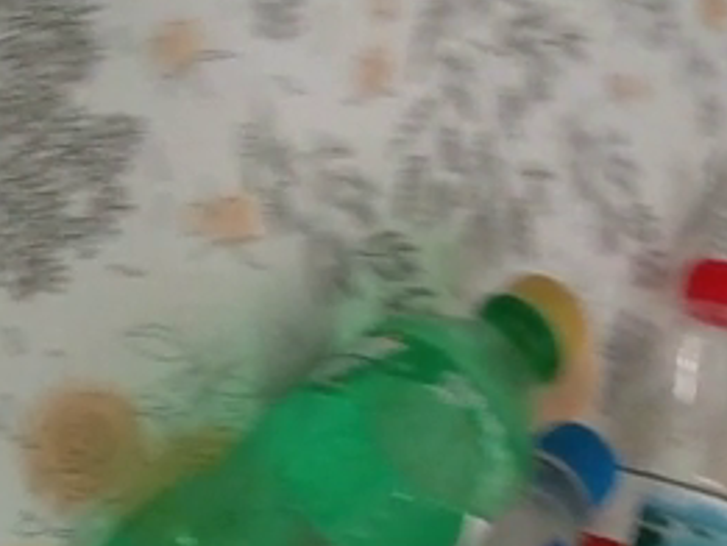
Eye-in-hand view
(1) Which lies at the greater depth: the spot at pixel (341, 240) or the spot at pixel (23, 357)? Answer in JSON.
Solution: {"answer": "spot at pixel (341, 240)"}
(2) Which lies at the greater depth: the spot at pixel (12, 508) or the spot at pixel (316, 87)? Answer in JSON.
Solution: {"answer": "spot at pixel (316, 87)"}
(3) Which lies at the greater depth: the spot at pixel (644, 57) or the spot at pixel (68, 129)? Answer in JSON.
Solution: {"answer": "spot at pixel (644, 57)"}
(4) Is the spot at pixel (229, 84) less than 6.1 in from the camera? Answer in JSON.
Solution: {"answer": false}
